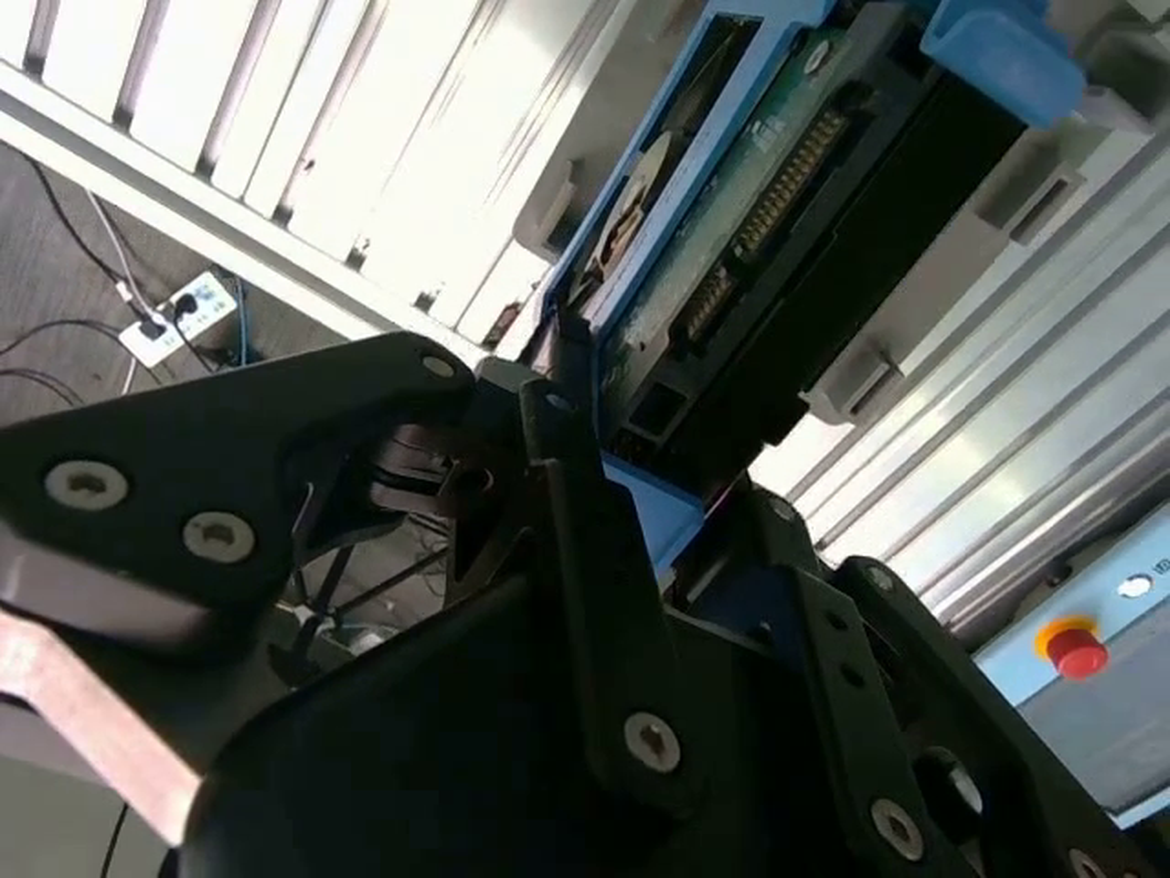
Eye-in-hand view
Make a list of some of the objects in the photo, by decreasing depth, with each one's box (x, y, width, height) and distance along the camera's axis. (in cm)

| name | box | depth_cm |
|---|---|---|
| white power strip | [119, 273, 119, 95] | 125.5 |
| red emergency stop button | [1046, 627, 62, 53] | 41.6 |

